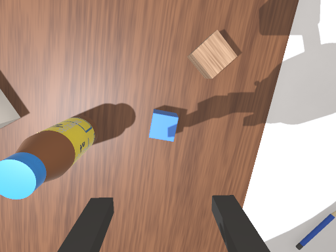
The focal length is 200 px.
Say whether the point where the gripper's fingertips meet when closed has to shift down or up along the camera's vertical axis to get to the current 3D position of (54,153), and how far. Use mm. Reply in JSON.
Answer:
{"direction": "up", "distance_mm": 28}

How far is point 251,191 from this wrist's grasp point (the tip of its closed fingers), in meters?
0.21

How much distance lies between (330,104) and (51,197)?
1.306ft

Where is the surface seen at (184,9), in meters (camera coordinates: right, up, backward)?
(0.019, 0.133, -0.230)

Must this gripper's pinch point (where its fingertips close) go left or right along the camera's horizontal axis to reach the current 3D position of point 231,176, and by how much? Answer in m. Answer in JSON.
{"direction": "right", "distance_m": 0.093}

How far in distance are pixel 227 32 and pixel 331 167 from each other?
0.24 metres

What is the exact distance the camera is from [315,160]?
28.7 cm

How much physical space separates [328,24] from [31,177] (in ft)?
1.13

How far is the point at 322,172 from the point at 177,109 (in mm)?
232

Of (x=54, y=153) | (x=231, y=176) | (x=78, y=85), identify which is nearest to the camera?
(x=54, y=153)

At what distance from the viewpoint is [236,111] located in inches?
10.30

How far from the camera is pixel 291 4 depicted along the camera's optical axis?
0.23 meters

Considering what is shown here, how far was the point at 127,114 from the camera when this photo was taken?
0.26m

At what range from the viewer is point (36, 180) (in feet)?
0.46

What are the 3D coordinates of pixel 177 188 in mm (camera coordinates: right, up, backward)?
(13, -88, -284)

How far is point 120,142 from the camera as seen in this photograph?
0.26 meters

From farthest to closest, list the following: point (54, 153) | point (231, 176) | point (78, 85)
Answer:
1. point (231, 176)
2. point (78, 85)
3. point (54, 153)

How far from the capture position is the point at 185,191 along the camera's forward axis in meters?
0.29

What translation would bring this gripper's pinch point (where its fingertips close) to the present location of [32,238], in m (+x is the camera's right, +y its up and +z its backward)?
(-0.194, -0.114, -0.162)

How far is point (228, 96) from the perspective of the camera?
0.842 feet

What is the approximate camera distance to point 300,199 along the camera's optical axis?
0.988 ft

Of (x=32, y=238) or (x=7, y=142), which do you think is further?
(x=32, y=238)

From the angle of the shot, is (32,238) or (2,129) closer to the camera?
(2,129)

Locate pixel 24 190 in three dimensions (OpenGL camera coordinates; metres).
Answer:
(-0.099, -0.044, -0.139)

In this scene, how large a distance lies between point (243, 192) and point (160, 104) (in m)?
0.17

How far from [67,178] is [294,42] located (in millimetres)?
340
